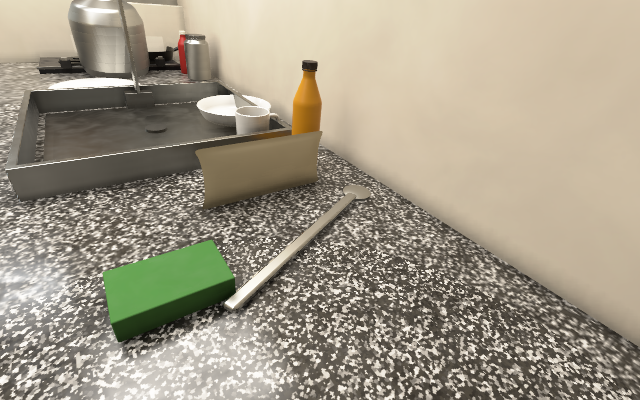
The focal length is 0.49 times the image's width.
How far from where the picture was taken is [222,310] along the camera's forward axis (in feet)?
1.368

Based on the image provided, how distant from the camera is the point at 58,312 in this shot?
0.395 metres

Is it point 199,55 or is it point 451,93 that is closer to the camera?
point 451,93

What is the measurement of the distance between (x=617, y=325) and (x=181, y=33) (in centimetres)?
169.9

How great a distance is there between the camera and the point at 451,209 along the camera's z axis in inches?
24.09

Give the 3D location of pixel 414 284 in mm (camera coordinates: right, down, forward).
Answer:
(141, 126, 485)

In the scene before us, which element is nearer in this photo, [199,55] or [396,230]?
[396,230]

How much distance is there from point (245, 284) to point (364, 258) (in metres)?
0.194

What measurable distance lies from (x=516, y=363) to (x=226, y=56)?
1.399 meters

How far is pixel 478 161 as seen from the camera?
0.545 meters

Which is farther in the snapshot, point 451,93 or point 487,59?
point 451,93

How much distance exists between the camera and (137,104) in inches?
41.23

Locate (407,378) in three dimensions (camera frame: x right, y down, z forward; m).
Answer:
(0.097, 0.198, 0.361)

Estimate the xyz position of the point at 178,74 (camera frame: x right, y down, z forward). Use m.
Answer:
(-0.659, -0.585, 1.511)

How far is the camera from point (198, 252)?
0.454 m

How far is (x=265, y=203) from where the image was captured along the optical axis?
0.639 meters

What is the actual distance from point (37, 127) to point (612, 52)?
1186mm

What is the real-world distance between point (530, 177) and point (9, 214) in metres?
0.840

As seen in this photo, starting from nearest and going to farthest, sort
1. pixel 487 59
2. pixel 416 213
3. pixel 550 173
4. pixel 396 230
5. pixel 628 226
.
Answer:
pixel 628 226 → pixel 550 173 → pixel 487 59 → pixel 396 230 → pixel 416 213

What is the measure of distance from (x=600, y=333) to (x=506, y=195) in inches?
8.62

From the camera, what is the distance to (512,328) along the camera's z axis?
0.431 m

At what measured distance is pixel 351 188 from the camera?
699mm

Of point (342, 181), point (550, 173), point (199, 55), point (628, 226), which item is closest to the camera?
point (628, 226)
